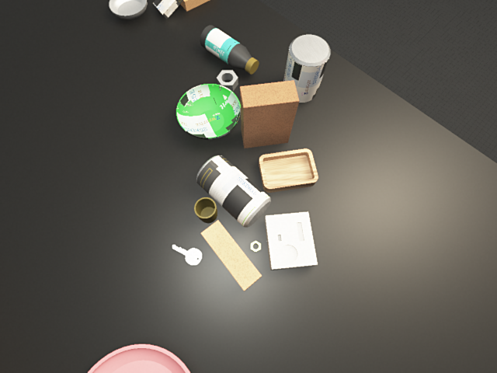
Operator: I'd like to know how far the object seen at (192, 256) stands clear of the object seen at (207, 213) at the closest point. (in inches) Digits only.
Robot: 1.9
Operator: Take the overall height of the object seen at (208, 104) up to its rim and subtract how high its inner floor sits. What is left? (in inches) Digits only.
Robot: 1.5
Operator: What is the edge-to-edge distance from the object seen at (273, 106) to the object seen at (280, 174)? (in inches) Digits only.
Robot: 1.1
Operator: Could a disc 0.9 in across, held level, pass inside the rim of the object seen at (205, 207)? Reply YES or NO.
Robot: YES
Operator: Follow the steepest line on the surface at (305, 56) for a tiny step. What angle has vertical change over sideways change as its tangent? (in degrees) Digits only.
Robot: 0
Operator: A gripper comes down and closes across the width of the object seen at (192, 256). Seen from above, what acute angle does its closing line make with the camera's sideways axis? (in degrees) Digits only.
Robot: 64
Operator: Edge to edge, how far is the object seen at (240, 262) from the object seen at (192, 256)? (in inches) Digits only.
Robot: 0.7
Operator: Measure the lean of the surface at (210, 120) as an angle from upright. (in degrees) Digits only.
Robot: 90
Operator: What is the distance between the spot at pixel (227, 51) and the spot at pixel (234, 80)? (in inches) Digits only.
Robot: 2.4
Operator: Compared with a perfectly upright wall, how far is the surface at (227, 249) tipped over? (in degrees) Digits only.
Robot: 90
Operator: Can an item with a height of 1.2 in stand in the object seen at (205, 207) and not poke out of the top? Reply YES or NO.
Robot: YES
